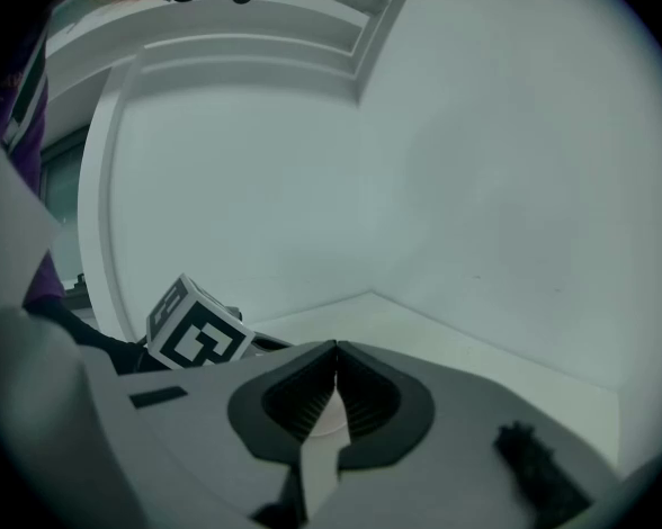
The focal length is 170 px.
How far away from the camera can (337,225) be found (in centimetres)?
61.0

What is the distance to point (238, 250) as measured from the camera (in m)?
0.49

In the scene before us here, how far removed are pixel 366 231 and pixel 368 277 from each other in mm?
194

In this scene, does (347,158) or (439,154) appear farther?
(347,158)

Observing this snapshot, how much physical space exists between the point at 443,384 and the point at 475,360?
0.38m

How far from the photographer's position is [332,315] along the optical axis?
1.790ft

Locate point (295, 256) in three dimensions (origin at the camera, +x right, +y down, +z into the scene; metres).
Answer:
(-0.120, -0.028, 0.566)

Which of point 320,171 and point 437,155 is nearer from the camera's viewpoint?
point 437,155

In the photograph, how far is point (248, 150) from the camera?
1.453 feet

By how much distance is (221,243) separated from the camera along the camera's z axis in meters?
0.46

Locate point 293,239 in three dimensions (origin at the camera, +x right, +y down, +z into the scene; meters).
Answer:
(-0.125, -0.083, 0.553)

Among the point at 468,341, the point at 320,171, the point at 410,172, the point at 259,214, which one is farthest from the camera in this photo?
the point at 320,171

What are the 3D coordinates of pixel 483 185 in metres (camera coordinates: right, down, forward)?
(0.327, -0.167, 0.264)

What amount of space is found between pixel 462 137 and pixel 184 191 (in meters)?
0.75

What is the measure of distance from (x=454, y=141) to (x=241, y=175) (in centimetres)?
59.4

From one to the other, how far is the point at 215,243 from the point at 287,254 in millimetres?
227

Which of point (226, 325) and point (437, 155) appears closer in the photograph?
point (226, 325)

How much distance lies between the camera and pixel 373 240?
25.59 inches

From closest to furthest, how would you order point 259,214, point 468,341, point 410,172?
point 468,341 → point 410,172 → point 259,214

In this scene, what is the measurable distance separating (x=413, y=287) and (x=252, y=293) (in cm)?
51.7

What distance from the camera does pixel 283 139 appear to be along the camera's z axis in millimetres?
479

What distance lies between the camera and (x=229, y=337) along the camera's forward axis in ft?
0.42

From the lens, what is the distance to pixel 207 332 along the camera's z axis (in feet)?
0.39
